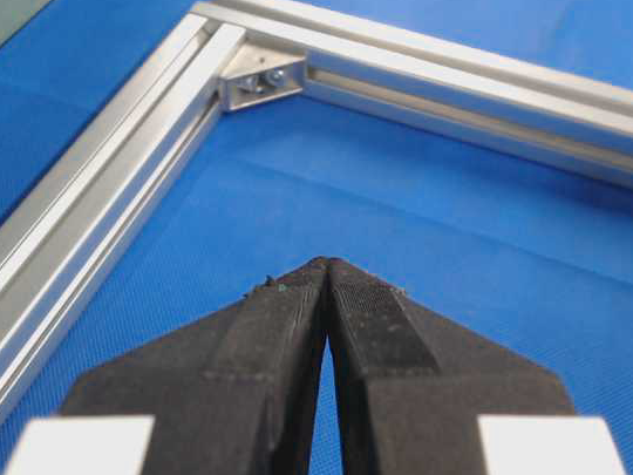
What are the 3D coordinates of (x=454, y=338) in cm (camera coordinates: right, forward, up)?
(1.7, 9.2, -1.2)

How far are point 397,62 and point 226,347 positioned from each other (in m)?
0.248

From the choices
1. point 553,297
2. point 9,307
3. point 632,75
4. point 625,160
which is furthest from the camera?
point 632,75

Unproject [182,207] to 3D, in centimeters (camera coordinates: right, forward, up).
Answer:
(-5.3, 29.5, 1.2)

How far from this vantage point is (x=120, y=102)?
300 mm

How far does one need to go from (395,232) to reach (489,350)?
206 millimetres

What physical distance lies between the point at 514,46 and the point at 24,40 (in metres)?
0.242

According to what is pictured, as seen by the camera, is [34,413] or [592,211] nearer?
[34,413]

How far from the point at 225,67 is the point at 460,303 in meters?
0.144

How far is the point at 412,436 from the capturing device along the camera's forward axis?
0.066 metres

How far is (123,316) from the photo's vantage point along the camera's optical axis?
0.261 m

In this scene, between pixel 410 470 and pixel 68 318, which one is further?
pixel 68 318

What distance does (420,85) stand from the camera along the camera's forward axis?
1.031ft

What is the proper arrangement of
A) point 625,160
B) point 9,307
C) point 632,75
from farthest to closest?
1. point 632,75
2. point 625,160
3. point 9,307

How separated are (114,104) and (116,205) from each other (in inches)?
2.14

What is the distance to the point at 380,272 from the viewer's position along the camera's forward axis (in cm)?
27.8

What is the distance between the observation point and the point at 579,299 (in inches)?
10.78

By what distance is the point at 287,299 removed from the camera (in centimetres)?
11.5

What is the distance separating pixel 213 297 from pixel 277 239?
0.035m

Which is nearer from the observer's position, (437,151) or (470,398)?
(470,398)

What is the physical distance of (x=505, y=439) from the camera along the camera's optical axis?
6.6 cm

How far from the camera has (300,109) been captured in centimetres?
33.7

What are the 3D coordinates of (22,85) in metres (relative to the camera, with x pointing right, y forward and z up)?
(-0.134, 0.340, 0.069)
